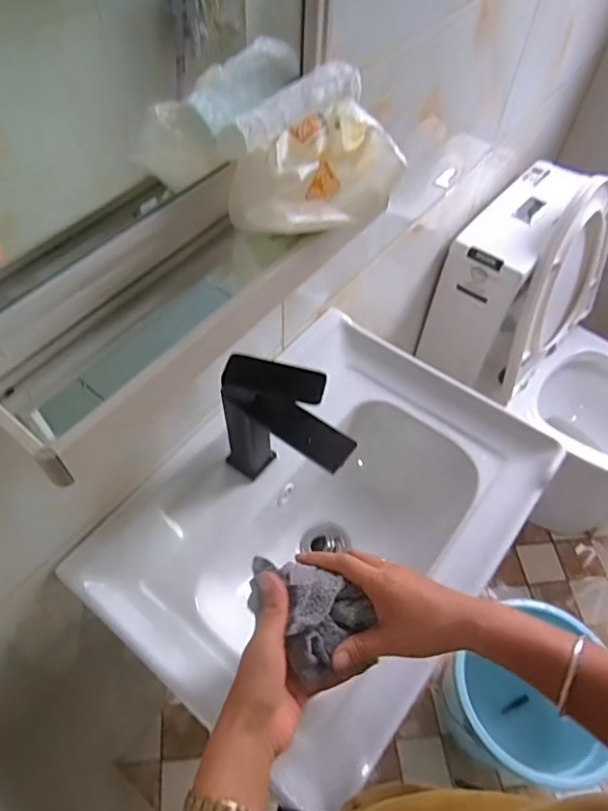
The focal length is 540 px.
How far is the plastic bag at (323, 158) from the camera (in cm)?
43.1
